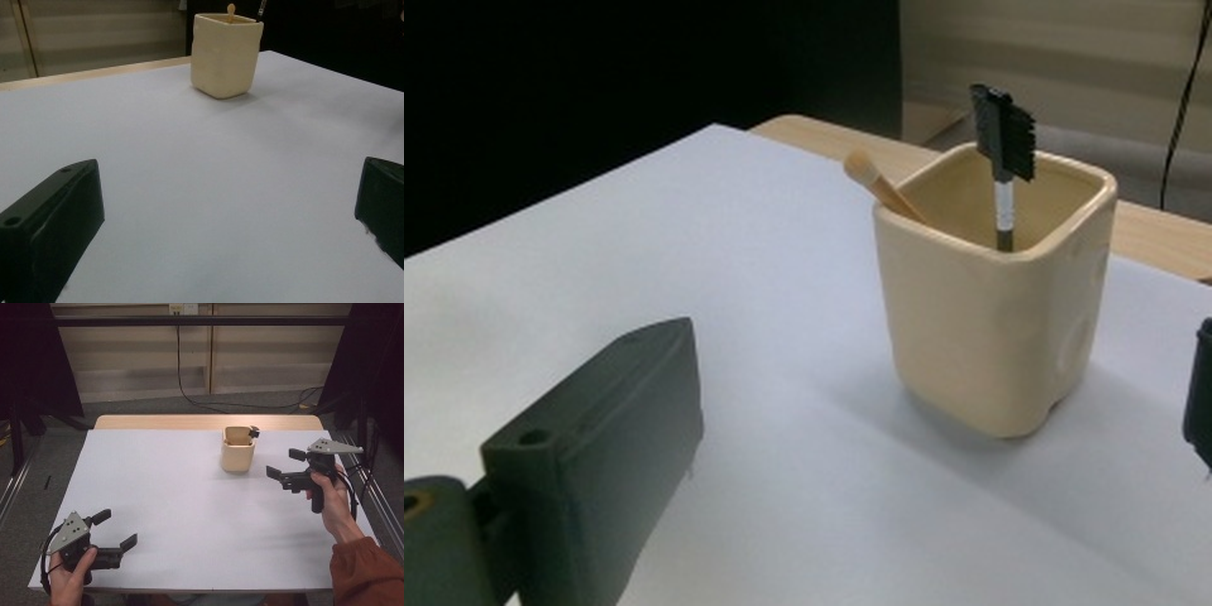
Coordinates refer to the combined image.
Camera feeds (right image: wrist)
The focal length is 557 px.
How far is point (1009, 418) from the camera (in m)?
0.245
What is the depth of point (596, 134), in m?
0.817
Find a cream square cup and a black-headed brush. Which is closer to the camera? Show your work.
Cream square cup: pixel (993, 306), depth ≈ 20.6 cm
Black-headed brush: pixel (1001, 139), depth ≈ 16.2 cm
Depths: 16.2 < 20.6
Closer to the camera: black-headed brush
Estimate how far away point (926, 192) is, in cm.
25.7
